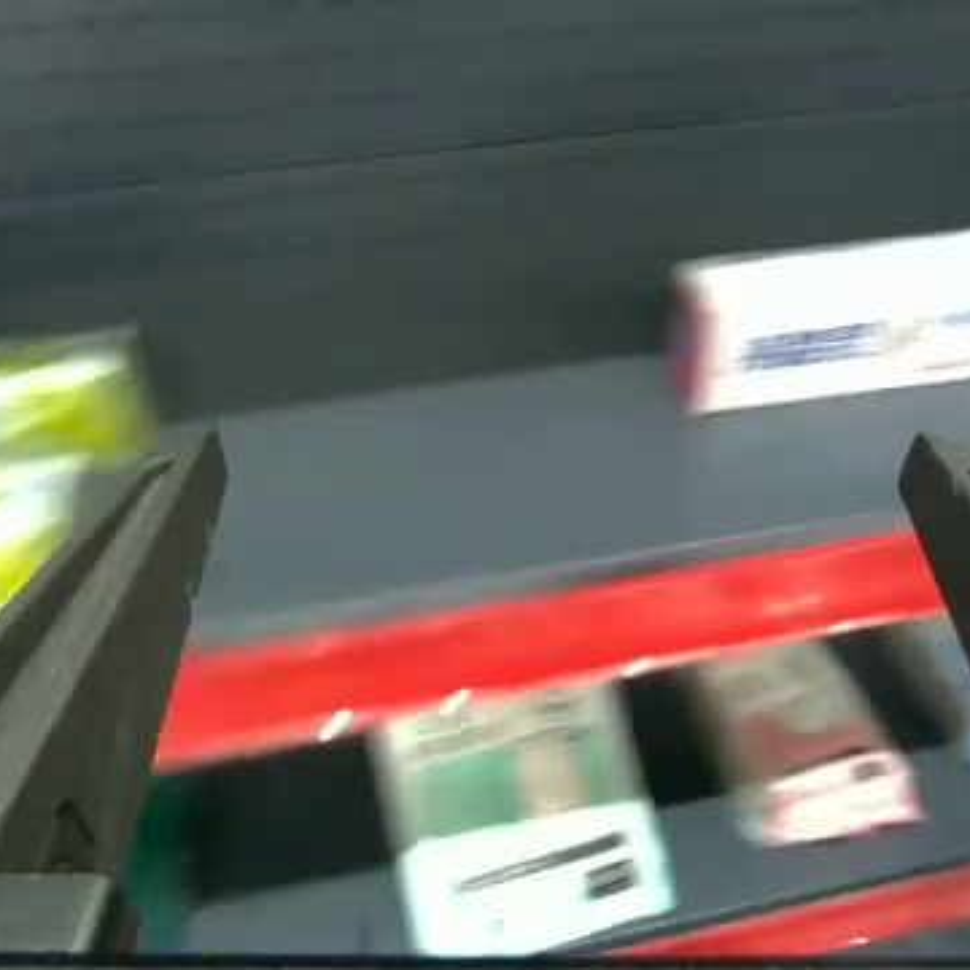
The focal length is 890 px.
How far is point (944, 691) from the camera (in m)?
0.753
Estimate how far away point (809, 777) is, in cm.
68.0
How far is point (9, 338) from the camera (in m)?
0.499
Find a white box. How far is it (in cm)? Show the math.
Pixel: (895, 308)
Edges: (894, 239), (911, 386)
Span in the image = √((911 - 894)² + (386 - 239)²) = 148 px
Physical span ≈ 6.8 cm
Depth = focal length × physical span / span in the image = 890 × 6.8 / 148 = 40.9 cm
